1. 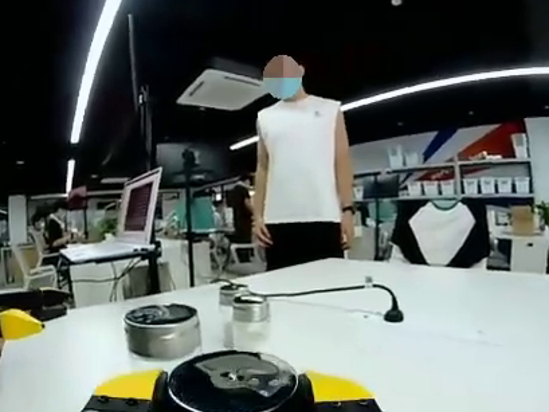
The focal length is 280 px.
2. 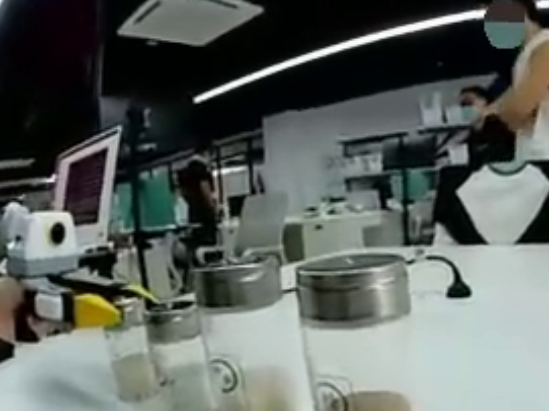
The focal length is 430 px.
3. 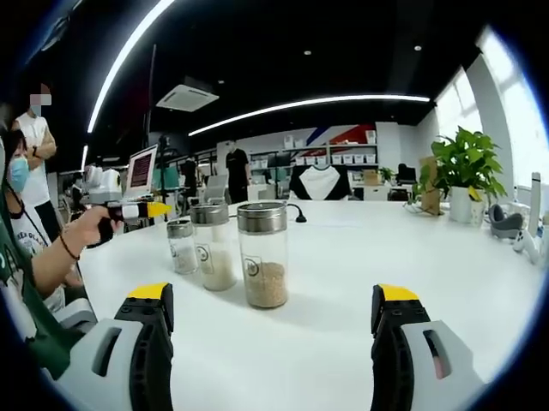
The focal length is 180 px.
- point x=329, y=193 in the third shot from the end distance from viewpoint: 132 cm.
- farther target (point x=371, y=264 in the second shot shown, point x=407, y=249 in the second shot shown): Point x=407, y=249 in the second shot shown.
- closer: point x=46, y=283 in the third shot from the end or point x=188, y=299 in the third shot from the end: Point x=188, y=299 in the third shot from the end.
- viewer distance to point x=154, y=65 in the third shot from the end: 268 cm.
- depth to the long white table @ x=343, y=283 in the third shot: 23 cm.
